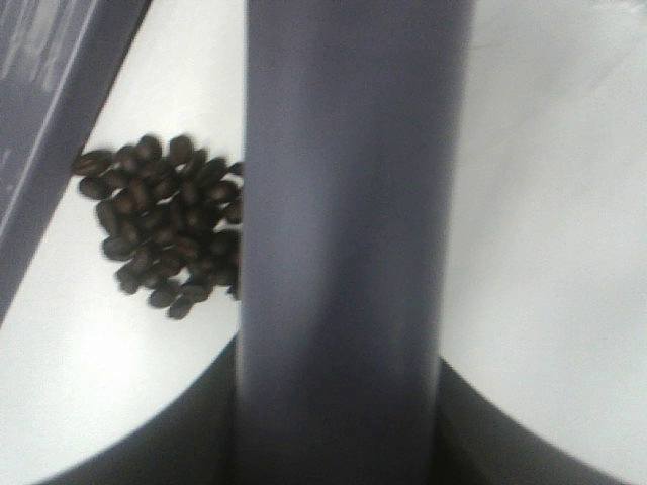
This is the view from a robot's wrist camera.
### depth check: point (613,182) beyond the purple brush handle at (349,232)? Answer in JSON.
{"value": true}

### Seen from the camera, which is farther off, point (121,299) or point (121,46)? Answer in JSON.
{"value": "point (121,299)"}

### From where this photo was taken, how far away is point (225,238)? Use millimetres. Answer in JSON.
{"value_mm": 161}

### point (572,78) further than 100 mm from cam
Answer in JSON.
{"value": true}

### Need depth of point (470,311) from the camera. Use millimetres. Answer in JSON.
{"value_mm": 174}

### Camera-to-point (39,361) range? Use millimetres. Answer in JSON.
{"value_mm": 170}

